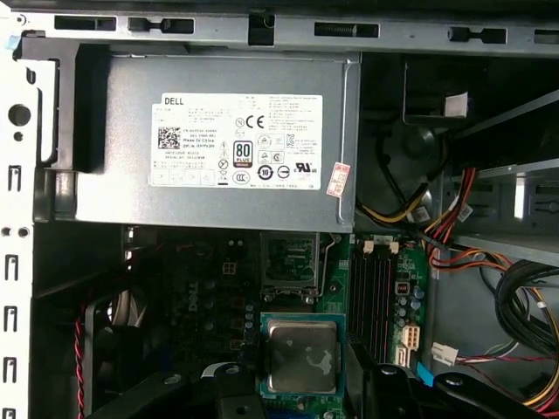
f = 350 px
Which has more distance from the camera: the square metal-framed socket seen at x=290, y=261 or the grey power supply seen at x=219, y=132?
square metal-framed socket
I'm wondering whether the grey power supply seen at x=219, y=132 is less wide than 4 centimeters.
no
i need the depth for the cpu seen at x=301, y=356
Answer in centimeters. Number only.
15.2
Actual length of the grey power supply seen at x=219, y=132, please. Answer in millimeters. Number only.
115
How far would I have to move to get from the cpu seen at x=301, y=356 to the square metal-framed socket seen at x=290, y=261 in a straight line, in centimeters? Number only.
14.6
